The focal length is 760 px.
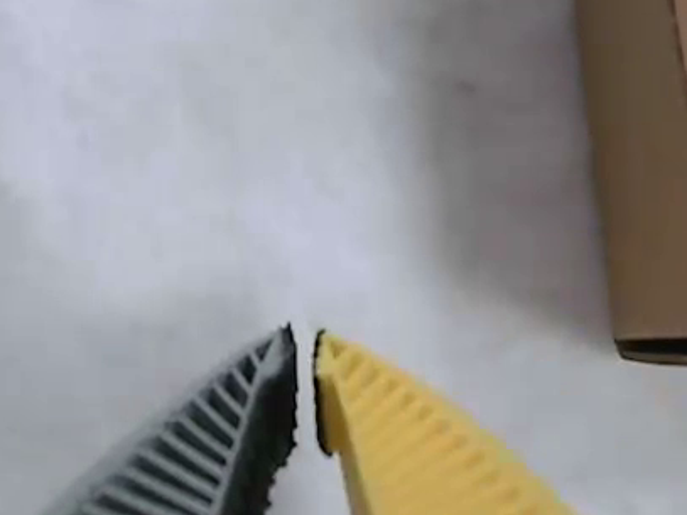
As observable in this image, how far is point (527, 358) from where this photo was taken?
0.150 m

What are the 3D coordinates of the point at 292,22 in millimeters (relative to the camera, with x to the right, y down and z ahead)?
(-11, -51, 161)

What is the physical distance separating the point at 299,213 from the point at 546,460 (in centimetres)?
6.8

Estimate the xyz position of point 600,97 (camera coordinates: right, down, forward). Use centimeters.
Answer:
(5.2, -3.2, 15.1)

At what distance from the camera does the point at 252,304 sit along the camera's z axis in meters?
0.153

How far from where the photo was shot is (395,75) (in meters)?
0.158

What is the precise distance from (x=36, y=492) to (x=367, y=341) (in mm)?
70

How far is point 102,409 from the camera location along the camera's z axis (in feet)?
0.499

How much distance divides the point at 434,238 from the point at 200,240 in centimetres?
4.8

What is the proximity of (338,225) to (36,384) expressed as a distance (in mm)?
68

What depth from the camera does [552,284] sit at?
15.2 centimetres

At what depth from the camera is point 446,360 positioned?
15.0 centimetres

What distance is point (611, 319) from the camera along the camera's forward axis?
5.96 inches

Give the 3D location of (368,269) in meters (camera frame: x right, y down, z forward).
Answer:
(0.005, 0.002, 0.153)

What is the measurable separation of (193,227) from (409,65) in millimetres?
57

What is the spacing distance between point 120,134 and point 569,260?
9.6 centimetres

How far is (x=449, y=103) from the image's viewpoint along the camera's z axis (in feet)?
0.516

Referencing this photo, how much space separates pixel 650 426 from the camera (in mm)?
147
